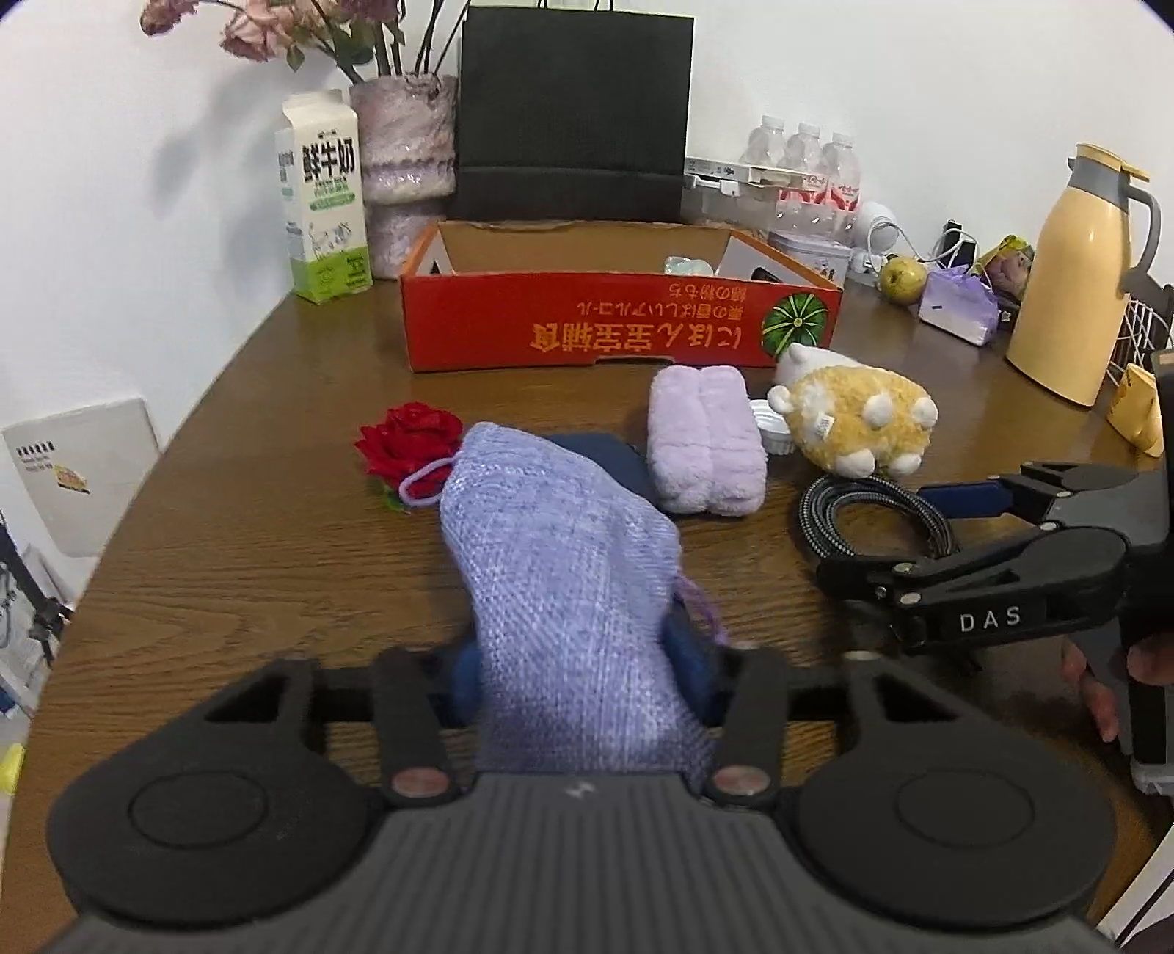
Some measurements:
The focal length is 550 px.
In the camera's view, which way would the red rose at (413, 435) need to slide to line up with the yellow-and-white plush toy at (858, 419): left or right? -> right
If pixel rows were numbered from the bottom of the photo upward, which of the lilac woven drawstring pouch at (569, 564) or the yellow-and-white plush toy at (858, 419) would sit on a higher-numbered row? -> the yellow-and-white plush toy
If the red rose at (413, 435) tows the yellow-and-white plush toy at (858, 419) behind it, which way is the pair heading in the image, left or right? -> left
